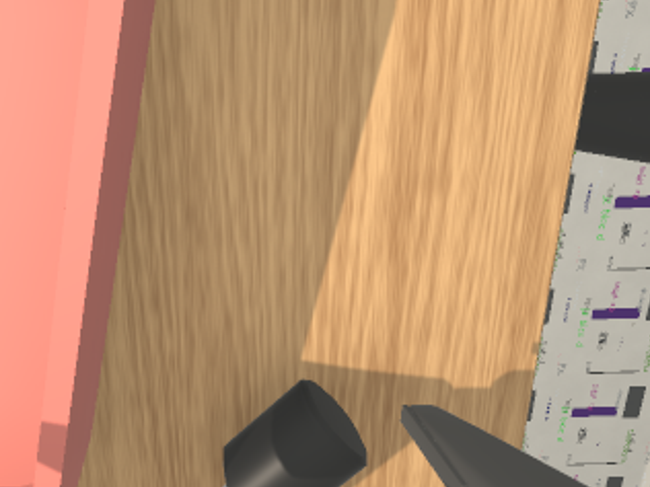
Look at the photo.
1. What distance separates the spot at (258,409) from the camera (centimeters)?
around 18.1 centimetres
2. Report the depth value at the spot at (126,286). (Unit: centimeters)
around 15.4 centimetres
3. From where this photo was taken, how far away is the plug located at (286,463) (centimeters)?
around 15.4 centimetres
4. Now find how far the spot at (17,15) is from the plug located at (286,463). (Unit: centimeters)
around 15.1 centimetres
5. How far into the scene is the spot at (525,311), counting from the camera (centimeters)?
around 19.4 centimetres
